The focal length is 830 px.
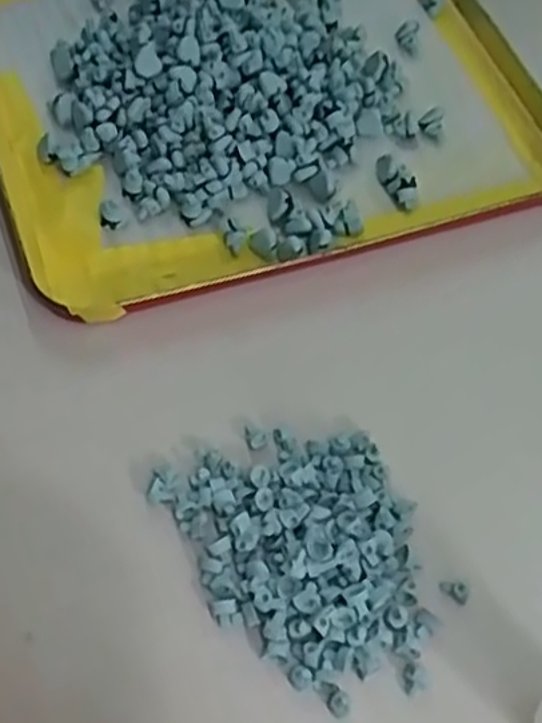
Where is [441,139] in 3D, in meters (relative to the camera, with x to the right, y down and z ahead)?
(0.076, -0.099, 0.375)

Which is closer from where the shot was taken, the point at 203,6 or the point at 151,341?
the point at 151,341

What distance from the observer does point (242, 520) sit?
27.1cm

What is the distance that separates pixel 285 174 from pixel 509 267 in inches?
3.91

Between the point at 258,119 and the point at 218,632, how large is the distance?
0.205 meters

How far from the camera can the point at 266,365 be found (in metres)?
0.308

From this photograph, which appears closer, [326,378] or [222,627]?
[222,627]

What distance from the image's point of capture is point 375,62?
387mm

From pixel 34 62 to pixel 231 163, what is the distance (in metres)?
0.140

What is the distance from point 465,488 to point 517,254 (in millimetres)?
108

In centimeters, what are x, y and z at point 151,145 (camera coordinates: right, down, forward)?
(-5.0, -9.0, 34.4)

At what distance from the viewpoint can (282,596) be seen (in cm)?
26.2

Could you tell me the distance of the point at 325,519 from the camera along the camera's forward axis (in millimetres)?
272

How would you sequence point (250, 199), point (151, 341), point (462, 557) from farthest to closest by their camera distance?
1. point (250, 199)
2. point (151, 341)
3. point (462, 557)

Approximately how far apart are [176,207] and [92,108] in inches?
2.23

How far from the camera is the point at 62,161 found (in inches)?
13.11

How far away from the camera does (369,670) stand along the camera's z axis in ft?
0.850

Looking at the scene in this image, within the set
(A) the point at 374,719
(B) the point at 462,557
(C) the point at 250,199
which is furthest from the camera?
(C) the point at 250,199

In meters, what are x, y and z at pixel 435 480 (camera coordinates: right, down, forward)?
(0.058, 0.042, 0.294)

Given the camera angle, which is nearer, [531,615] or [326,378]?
[531,615]

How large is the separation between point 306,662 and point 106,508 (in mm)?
82

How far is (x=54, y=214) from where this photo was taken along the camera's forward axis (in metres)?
0.329

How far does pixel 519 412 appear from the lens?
1.023 ft
